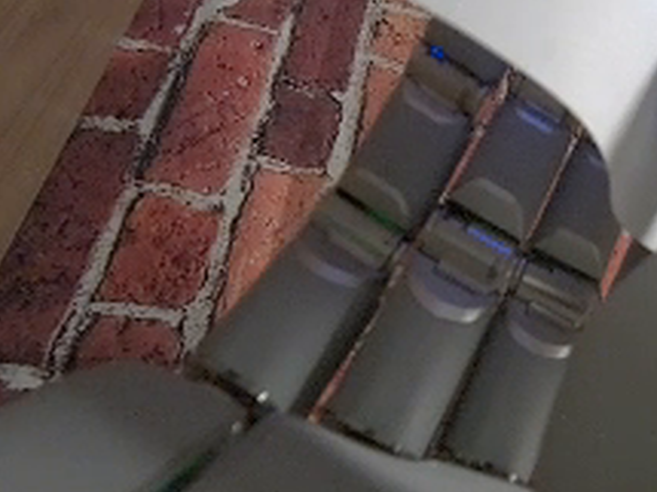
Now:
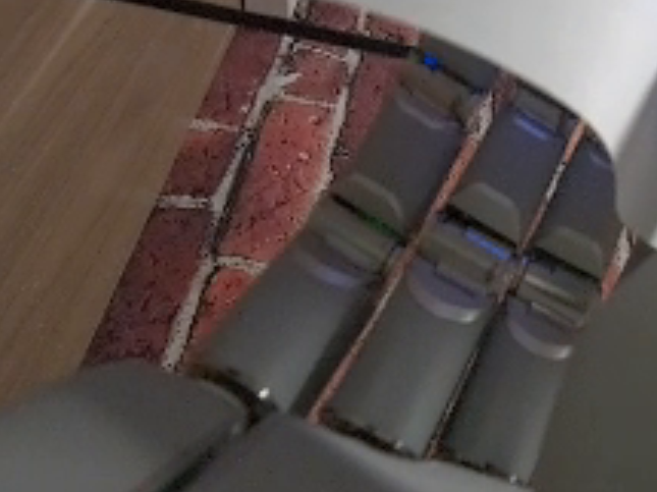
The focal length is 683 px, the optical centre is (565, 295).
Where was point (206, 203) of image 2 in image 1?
[133, 126]
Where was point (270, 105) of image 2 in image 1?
[208, 27]
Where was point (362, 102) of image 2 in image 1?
[310, 30]
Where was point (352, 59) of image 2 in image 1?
out of view
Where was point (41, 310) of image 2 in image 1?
out of view
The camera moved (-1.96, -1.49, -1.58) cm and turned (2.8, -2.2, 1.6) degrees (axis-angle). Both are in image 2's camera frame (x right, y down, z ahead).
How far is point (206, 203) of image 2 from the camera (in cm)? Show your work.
Match in image 1: (133, 126)
Lens distortion: small, but non-square pixels can throw off triangulation
Depth ≈ 53.9 cm
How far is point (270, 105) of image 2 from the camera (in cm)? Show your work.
Match in image 1: (208, 27)
Lens distortion: small, but non-square pixels can throw off triangulation
Depth ≈ 62.8 cm
